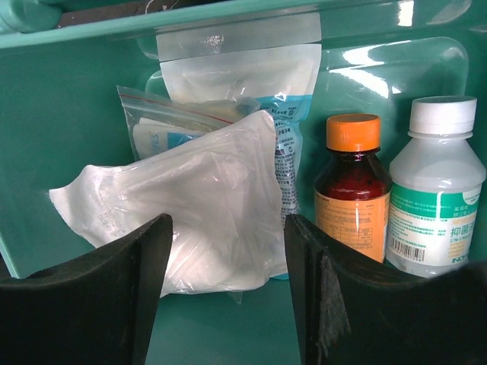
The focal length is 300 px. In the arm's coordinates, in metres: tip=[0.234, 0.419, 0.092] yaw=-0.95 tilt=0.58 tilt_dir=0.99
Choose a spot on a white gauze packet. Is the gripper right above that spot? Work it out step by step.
White gauze packet: pixel (215, 182)
Going straight down, the gripper lands at: (227, 218)
Gap right in the image ≈ -0.005 m
Gap up in the image ≈ 0.021 m
Image right, in the arm's axes = (cos(yaw), sin(yaw)) = (cos(-0.95), sin(-0.95)) = (0.582, -0.813)
Image up, in the arm's axes = (-sin(yaw), cos(yaw)) = (0.813, 0.582)
Move = gap right * image right + gap up * image up = -0.005 * (0.582, -0.813) + 0.021 * (0.813, 0.582) = (0.014, 0.016) m
Target = tip + move = (0.234, 0.419) + (0.014, 0.016) = (0.248, 0.435) m
Distance to move = sqrt(0.014^2 + 0.016^2) = 0.021 m
Lined up (within 0.02 m)? 0.021 >= 0.02, so no
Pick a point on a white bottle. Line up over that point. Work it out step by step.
White bottle: pixel (437, 172)
Going straight down, the gripper lands at: (227, 218)
Gap right in the image ≈ 0.101 m
Gap up in the image ≈ 0.023 m
Image right, in the arm's axes = (cos(yaw), sin(yaw)) = (cos(-0.95), sin(-0.95)) = (0.582, -0.813)
Image up, in the arm's axes = (-sin(yaw), cos(yaw)) = (0.813, 0.582)
Move = gap right * image right + gap up * image up = 0.101 * (0.582, -0.813) + 0.023 * (0.813, 0.582) = (0.077, -0.069) m
Target = tip + move = (0.234, 0.419) + (0.077, -0.069) = (0.311, 0.350) m
Distance to move = sqrt(0.077^2 + (-0.069)^2) = 0.103 m
Lined up before the move (within 0.02 m)? 0.103 >= 0.02, so no
